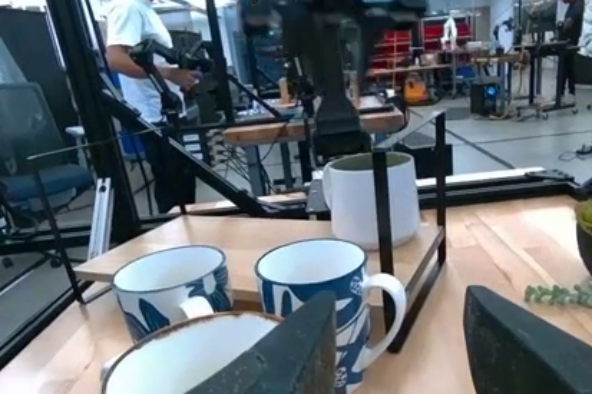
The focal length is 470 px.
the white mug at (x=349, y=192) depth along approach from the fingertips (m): 0.327
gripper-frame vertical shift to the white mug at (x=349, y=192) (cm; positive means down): 5.6
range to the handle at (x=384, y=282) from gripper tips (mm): 218
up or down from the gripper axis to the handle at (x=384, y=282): down
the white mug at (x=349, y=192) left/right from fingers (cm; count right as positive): -1.2
